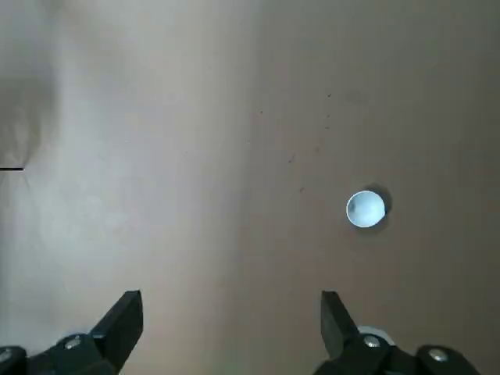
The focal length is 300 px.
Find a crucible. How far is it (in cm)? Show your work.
Position in the image: (365, 209)
Opposite edges: (346, 208), (387, 208)
Span in the image = 387 - 346 = 41 px
Actual span ~ 6.9 cm
Depth = focal length * actual span / span in the image = 300 * 6.9 / 41 = 50.5 cm
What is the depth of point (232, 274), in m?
0.595
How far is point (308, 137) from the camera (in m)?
0.540
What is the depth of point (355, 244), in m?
0.566
